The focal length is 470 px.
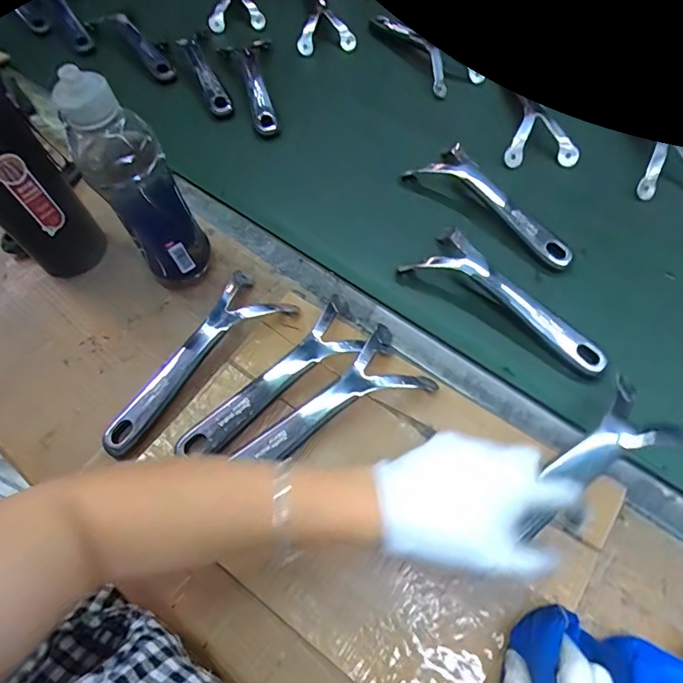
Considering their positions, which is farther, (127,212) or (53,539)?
(127,212)

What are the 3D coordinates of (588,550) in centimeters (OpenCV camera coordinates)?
(19.8, 16.7, 37.7)

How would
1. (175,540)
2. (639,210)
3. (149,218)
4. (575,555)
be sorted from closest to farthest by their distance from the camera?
(175,540) < (575,555) < (149,218) < (639,210)

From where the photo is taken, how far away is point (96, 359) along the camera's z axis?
49.5cm

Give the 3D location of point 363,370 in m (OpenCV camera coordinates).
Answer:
(0.020, 0.026, 0.431)

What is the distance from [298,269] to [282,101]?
0.291m

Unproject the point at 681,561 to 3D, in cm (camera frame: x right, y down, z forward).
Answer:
(26.9, 17.4, 37.1)

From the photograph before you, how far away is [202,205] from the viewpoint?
1.935ft

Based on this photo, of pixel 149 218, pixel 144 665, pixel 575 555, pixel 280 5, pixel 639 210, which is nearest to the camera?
pixel 144 665

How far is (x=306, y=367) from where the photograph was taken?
0.440 meters

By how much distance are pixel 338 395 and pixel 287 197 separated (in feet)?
1.075

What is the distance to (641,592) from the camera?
36.4cm

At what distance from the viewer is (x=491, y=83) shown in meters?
0.681

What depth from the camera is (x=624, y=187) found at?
1.850 ft

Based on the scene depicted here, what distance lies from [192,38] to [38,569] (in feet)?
2.621

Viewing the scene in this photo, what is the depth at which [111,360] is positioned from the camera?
495 mm

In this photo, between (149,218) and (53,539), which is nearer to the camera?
(53,539)

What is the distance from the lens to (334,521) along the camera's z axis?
306 mm

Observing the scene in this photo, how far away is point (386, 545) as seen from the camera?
0.301m

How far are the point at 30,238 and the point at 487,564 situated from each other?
1.849 feet

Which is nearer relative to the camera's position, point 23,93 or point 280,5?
point 23,93

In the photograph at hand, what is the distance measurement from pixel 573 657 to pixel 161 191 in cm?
47.5

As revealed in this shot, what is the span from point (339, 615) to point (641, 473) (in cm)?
27.8
